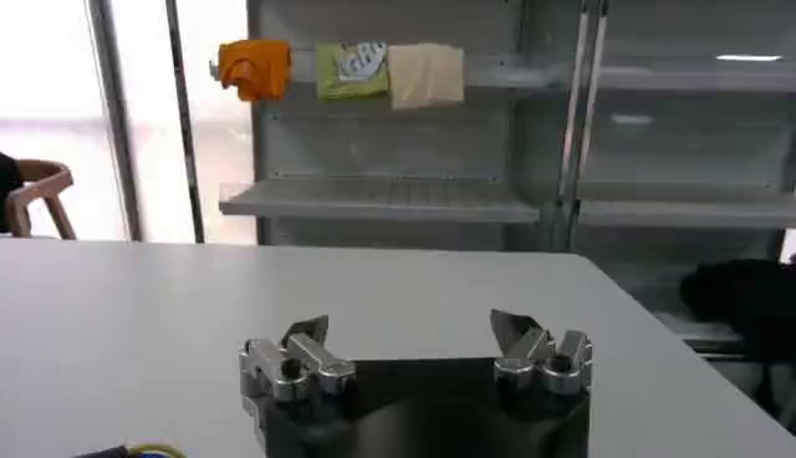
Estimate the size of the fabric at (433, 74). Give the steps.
Actual size ~ 19.1 cm
Edge pixels: (389, 78), (463, 72)
Size in the image = sqrt((463 - 389)**2 + (78 - 72)**2) = 74 px
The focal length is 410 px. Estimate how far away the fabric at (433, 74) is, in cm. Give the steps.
Distance from the camera = focal length * actual size / size in the image = 410 * 19.1 / 74 = 105.8 cm
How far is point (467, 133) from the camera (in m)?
1.449
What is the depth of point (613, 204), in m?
1.250
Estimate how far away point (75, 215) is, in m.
1.872
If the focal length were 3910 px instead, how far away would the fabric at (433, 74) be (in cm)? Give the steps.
Distance from the camera = focal length * actual size / size in the image = 3910 * 19.1 / 74 = 1009.2 cm
